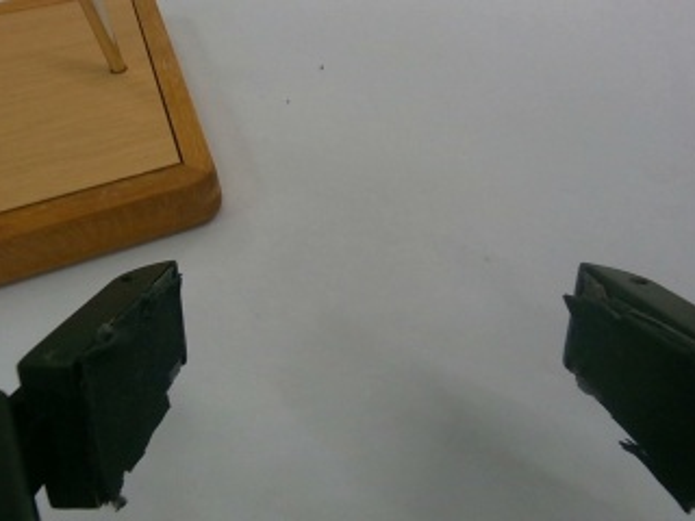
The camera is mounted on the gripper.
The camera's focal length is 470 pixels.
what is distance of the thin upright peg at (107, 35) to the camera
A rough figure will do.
152 mm
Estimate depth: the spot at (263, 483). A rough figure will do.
117 mm
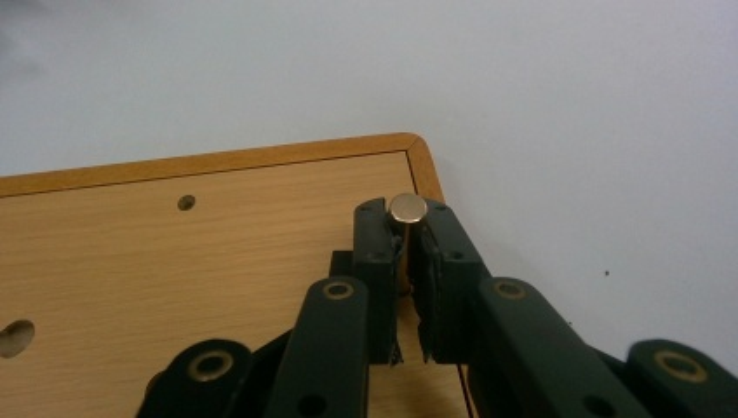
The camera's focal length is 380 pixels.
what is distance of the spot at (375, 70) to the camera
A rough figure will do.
192 mm
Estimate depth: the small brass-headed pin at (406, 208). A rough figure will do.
90 mm
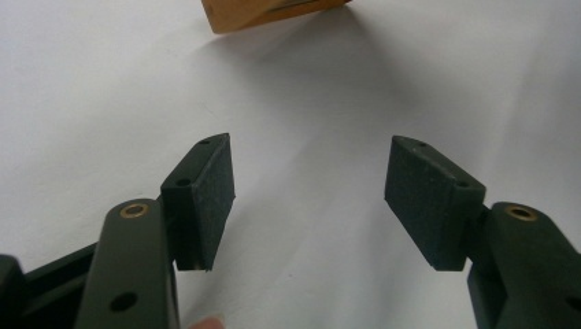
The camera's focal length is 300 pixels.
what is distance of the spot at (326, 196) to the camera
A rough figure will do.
141 mm
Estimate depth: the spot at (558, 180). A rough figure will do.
176 mm
